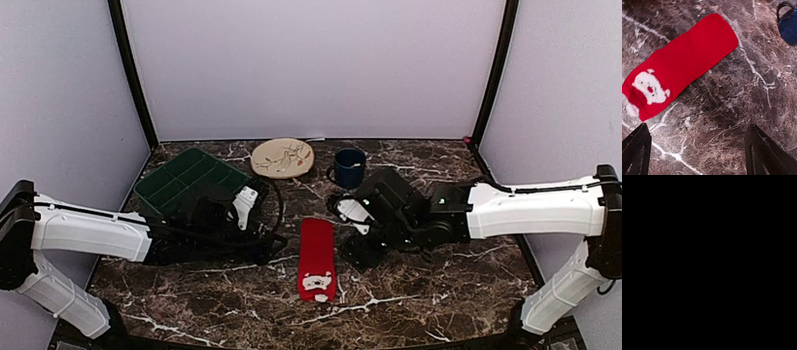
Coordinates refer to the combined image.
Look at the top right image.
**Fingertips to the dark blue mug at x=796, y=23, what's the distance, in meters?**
About 0.278m.

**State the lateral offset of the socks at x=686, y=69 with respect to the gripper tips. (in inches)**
0.8in to the left.

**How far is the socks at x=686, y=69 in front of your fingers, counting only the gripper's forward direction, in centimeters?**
About 13.2cm.

